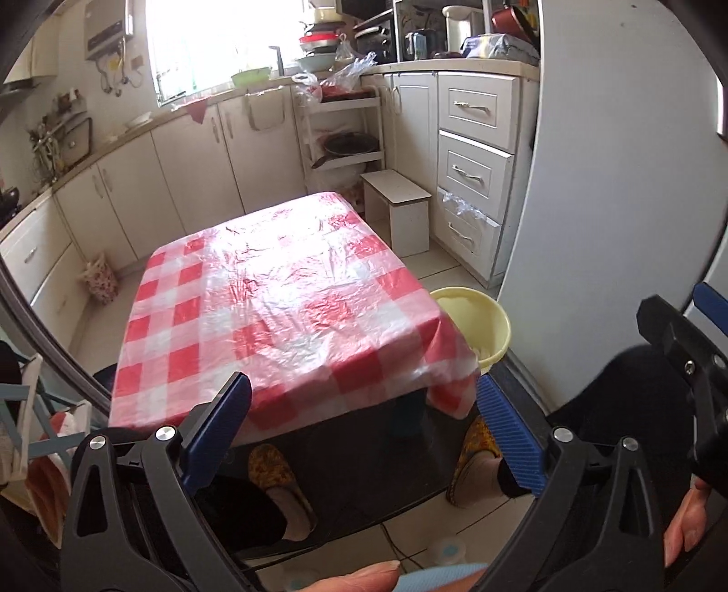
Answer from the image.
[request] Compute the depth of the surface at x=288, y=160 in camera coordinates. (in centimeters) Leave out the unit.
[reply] 130.2
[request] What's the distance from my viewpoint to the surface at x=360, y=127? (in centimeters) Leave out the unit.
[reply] 130.0
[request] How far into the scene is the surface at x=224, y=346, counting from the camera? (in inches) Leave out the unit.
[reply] 13.3
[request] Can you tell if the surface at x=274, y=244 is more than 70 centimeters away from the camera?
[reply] No.
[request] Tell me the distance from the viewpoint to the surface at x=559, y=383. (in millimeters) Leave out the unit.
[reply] 523
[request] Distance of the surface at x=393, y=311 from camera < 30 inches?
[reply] Yes.
